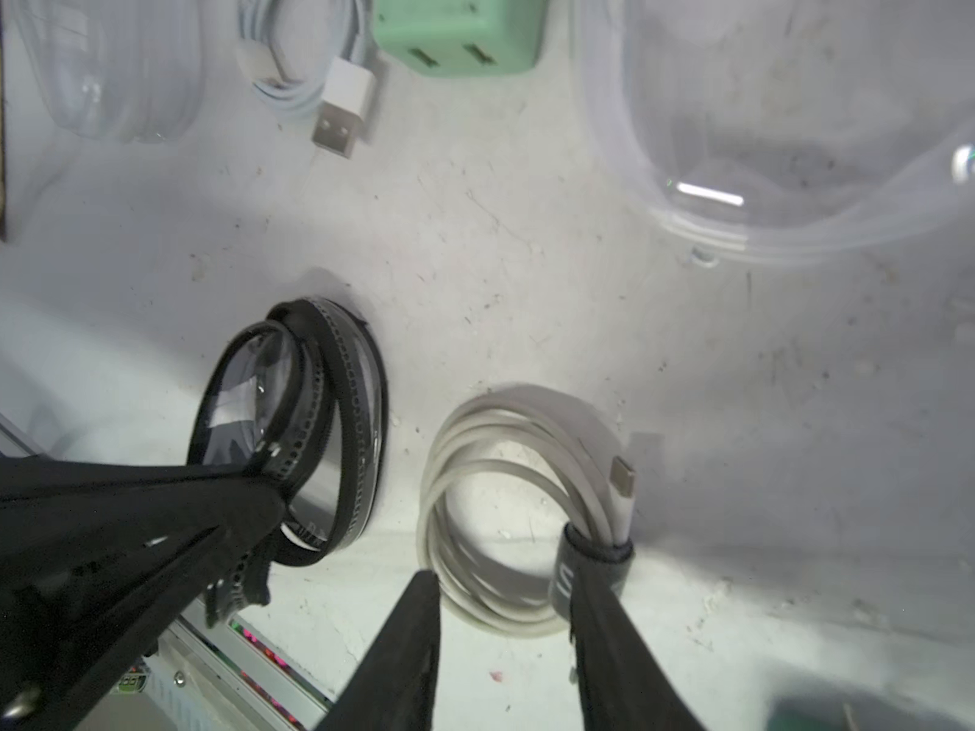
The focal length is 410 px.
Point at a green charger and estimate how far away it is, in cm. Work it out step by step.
Location: (446, 36)
Endpoints: (374, 38), (540, 38)
Apparent size = 540 - 374 = 166 px
True size ≈ 4.3 cm
Depth = focal length × true size / apparent size = 410 × 4.3 / 166 = 10.6 cm
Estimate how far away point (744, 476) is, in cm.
10.6
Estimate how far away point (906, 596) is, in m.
0.10
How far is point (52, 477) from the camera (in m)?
0.10
